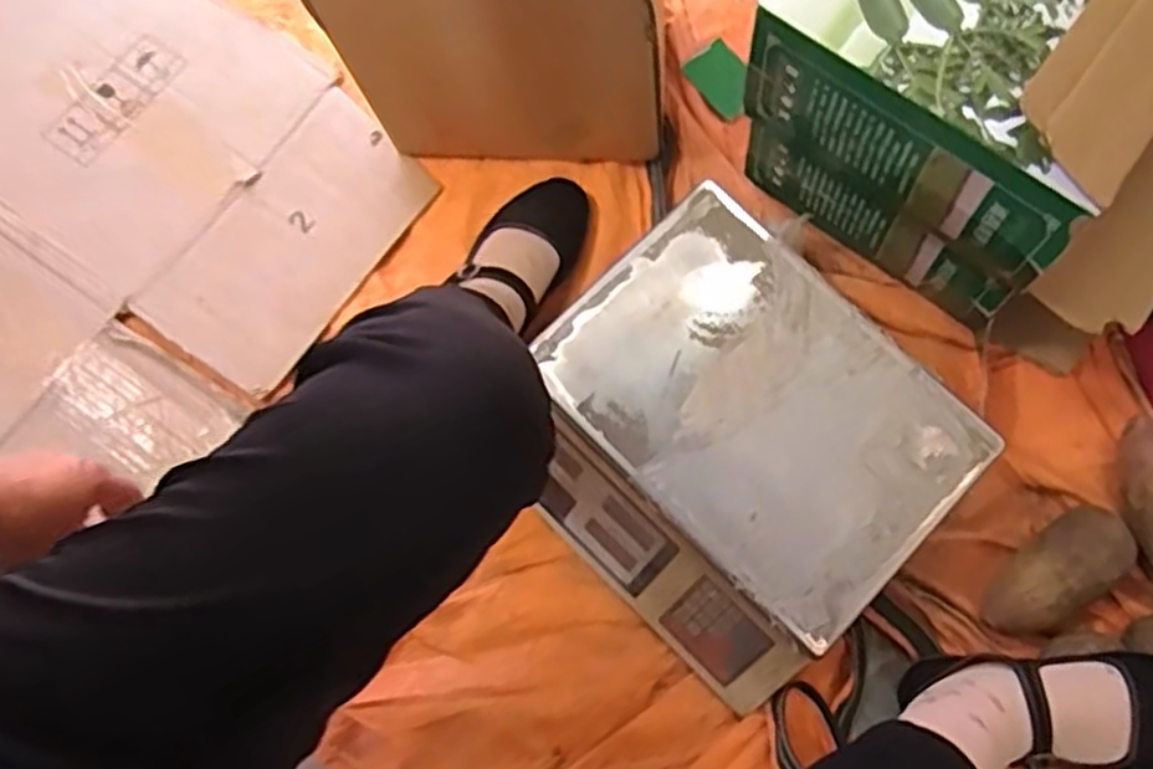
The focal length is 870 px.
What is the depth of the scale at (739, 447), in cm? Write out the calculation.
Endpoints: (563, 312), (877, 596)
Physical span ≈ 35.2 cm
Apparent span = √((877 − 563)² + (596 − 312)²) = 423 px
Distance = focal length × physical span / apparent span = 870 × 35.2 / 423 = 72.4 cm
